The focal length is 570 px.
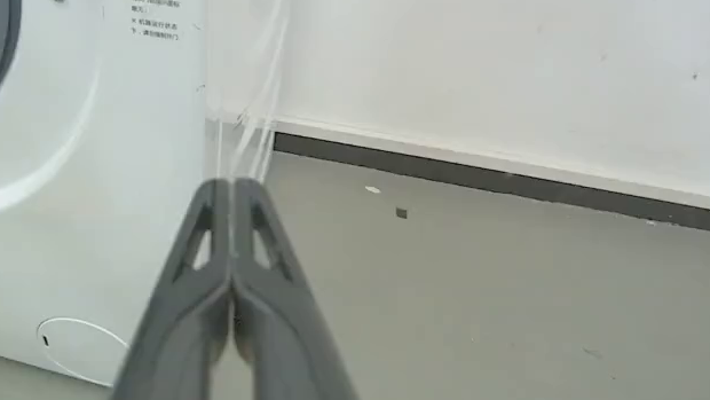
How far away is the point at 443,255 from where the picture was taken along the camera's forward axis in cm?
88.1

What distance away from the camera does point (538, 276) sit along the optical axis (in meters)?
0.885

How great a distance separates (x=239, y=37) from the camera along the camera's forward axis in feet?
1.383

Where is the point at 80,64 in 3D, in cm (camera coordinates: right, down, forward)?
(-18.2, -9.1, 34.7)

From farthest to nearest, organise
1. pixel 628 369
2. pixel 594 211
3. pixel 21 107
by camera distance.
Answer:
pixel 594 211 > pixel 628 369 > pixel 21 107

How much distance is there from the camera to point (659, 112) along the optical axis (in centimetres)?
91.1

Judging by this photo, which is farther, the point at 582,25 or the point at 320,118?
the point at 320,118

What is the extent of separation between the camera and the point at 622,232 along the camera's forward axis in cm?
98.8

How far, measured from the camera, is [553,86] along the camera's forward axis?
34.97 inches

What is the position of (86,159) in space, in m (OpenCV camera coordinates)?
(-0.190, -0.028, 0.373)

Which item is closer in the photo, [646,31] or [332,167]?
[646,31]

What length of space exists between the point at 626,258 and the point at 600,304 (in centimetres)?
11.7

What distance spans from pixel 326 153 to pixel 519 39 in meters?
0.336

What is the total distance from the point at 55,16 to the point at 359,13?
55.9 centimetres

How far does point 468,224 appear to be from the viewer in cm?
94.3

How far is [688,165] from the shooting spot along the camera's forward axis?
962 mm

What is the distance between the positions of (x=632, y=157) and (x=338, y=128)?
438mm

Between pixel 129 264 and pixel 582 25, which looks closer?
pixel 129 264

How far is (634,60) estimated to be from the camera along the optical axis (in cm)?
86.1

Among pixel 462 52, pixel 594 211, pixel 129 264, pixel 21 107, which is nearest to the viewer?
pixel 21 107

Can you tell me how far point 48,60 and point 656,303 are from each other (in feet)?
2.776

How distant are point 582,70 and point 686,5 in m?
0.140

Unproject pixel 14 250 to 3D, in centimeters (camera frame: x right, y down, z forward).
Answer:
(-29.4, 4.6, 44.6)
